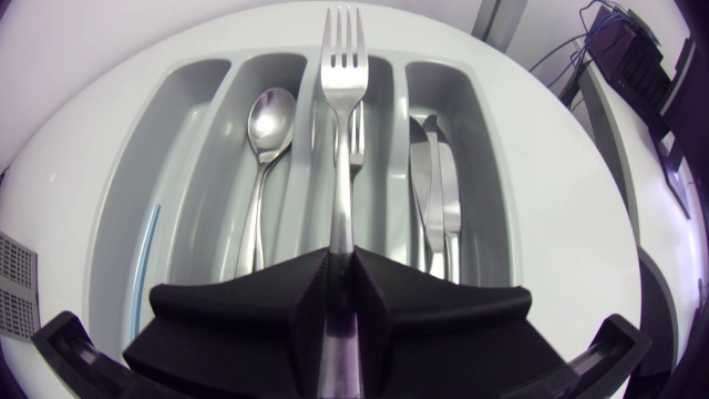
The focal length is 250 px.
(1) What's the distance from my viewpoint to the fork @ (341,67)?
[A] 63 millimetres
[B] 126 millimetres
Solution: B
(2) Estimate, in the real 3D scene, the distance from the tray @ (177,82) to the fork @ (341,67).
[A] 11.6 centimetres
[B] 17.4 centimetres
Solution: B
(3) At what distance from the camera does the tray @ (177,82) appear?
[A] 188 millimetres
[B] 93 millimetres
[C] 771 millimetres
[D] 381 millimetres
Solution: A
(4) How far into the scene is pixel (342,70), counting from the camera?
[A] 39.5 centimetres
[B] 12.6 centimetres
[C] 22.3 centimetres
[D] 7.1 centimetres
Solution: B
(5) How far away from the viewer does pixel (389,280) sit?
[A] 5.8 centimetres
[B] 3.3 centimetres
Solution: A
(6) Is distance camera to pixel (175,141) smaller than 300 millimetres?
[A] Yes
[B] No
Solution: A
